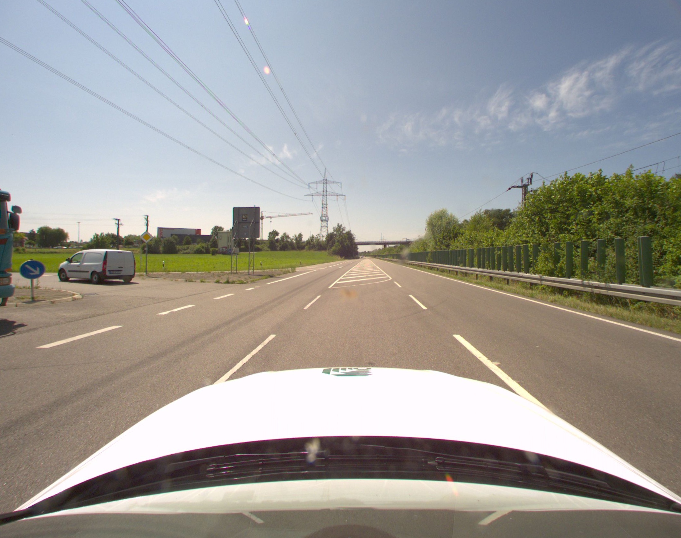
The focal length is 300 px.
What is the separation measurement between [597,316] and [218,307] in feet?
33.4

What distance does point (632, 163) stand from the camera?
11.1 metres

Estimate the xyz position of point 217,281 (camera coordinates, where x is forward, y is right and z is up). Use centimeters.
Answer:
(1788, -728, -69)

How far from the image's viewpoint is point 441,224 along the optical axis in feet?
119

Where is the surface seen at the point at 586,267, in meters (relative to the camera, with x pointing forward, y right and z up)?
(11.46, 9.42, 0.09)

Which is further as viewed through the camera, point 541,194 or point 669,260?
point 541,194

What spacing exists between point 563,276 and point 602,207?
158 inches

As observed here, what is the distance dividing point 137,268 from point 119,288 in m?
2.53

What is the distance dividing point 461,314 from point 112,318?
349 inches

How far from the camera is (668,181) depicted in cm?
1147

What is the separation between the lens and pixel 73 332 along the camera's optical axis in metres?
6.39

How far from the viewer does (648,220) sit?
9456mm

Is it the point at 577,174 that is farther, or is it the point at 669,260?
the point at 577,174

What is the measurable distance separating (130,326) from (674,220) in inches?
584

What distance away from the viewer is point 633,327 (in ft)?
19.9

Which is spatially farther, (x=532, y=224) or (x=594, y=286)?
(x=532, y=224)

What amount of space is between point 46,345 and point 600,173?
19.3m

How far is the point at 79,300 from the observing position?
10397mm

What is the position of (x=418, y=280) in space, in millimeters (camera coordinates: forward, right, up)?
(17938, 4620, -662)

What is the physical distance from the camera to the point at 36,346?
5.49 metres

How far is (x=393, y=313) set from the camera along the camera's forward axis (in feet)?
25.8

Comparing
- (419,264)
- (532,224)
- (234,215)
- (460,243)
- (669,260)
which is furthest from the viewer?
(419,264)

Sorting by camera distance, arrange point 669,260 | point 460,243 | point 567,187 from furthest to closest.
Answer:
point 460,243 → point 567,187 → point 669,260
